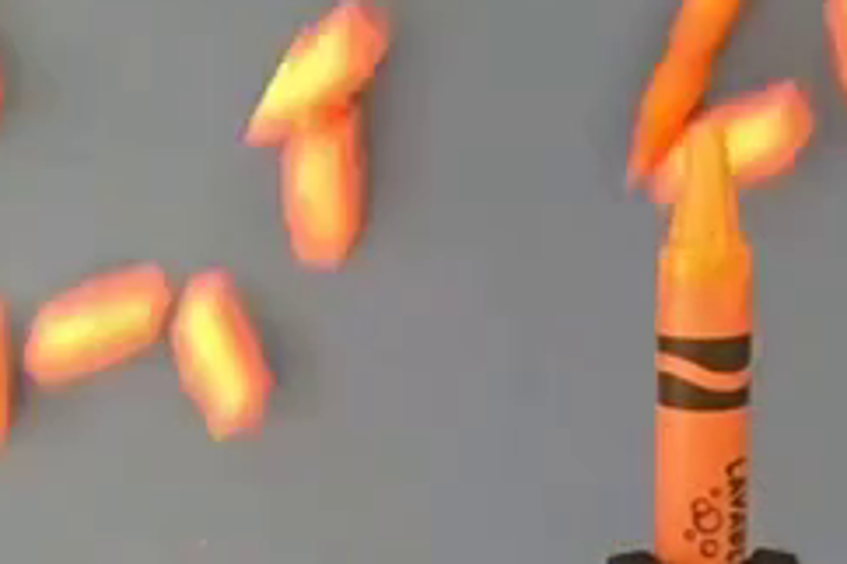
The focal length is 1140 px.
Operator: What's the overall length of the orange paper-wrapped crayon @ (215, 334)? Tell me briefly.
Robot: Around 1.2 inches, longest side.
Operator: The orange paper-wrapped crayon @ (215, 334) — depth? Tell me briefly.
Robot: Estimated at 8.6 inches.
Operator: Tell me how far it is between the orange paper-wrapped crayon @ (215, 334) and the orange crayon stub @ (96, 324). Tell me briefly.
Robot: Straight line: 0.9 inches.
